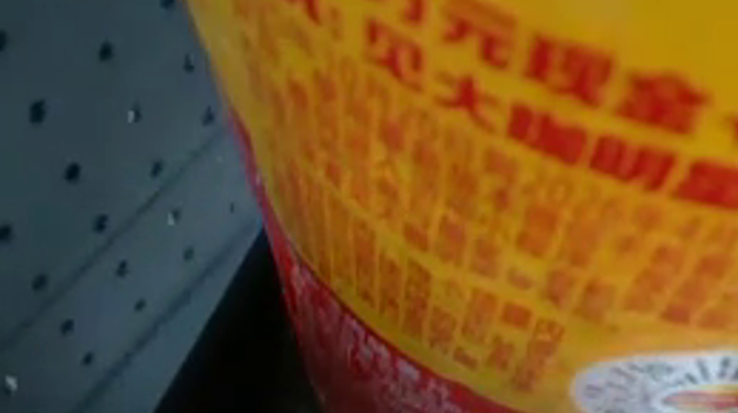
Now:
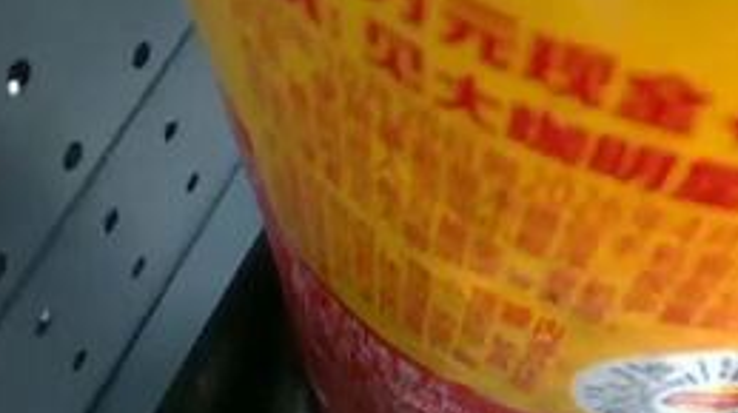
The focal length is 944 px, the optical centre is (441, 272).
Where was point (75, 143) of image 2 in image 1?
[211, 112]
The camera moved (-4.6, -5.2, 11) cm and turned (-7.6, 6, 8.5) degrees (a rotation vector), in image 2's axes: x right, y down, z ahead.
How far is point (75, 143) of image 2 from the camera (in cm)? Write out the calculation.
Same point in image 1: (211, 112)
Lens distortion: small
With the camera's turn undone = (211, 112) rotated by (7.6, -6, -8.5) degrees = (62, 18)
Shift in y = 18 − 143 = -125 px
Pixels from centre = 18 − 272 = -254 px
Depth = (focal length × move down − pixels from centre × move ahead) ÷ shift = (944 × (-5.2) − (-254) × 11) ÷ (-125) = (-4908.8 − (-2794)) ÷ (-125) = -2114.8 ÷ (-125) = 16.9 cm
